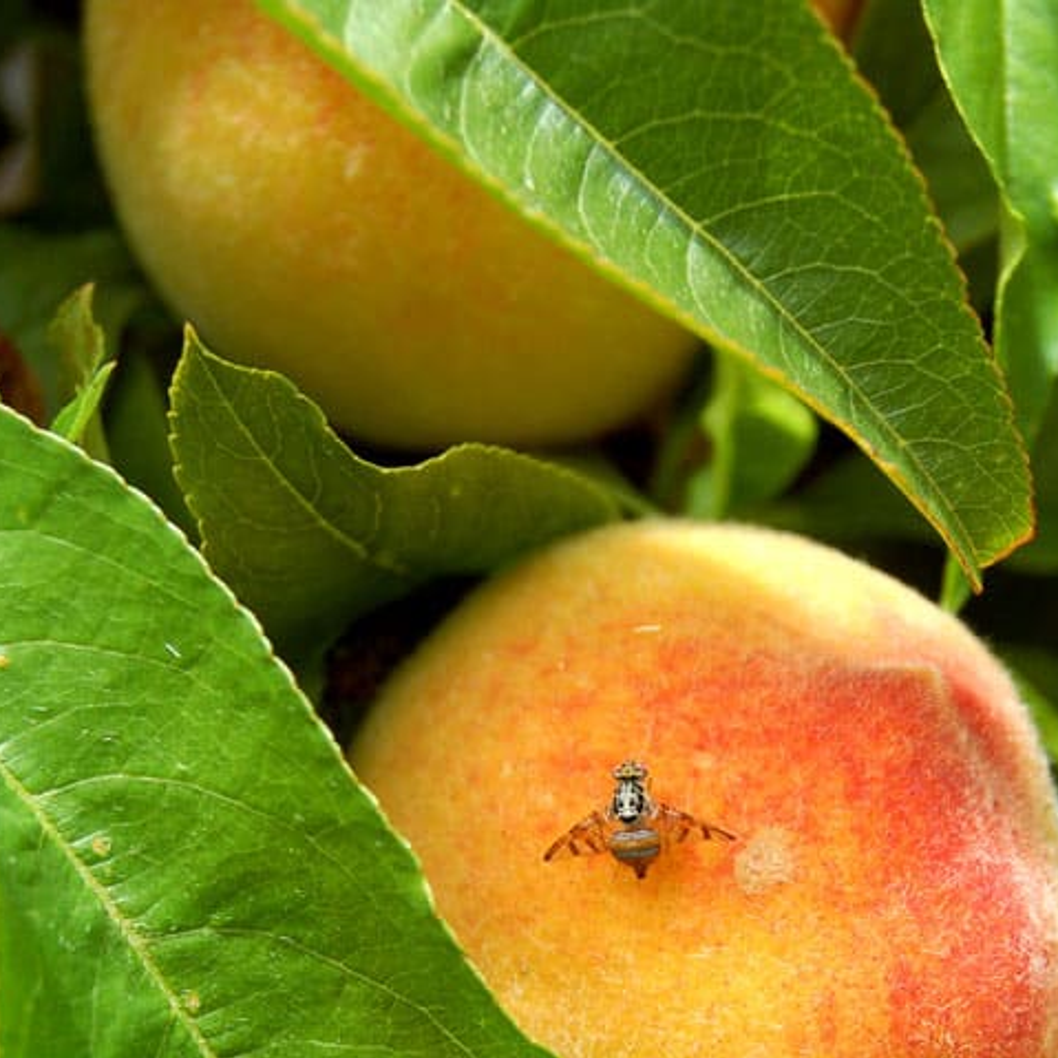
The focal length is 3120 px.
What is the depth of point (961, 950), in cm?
22.5
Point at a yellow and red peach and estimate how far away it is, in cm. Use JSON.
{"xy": [771, 946], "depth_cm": 22.1}
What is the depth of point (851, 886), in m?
0.223
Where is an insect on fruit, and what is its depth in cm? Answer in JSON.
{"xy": [632, 824], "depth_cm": 22.0}
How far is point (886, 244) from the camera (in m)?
0.213
